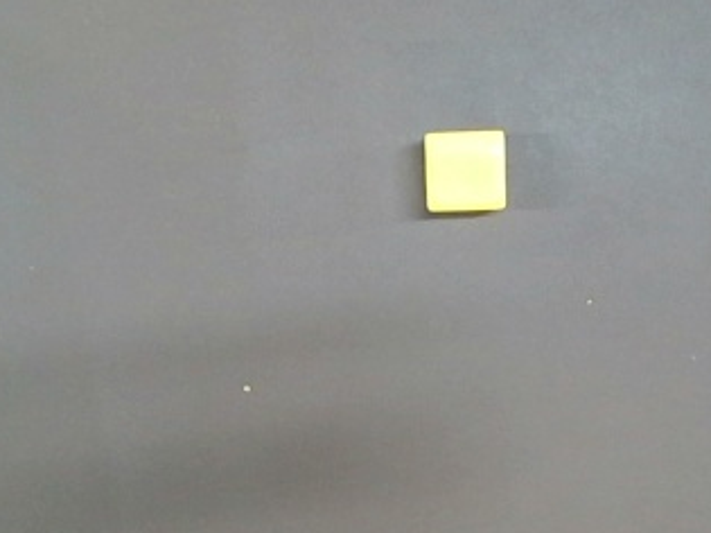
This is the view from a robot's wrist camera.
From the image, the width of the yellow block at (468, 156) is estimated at 5.0 cm.
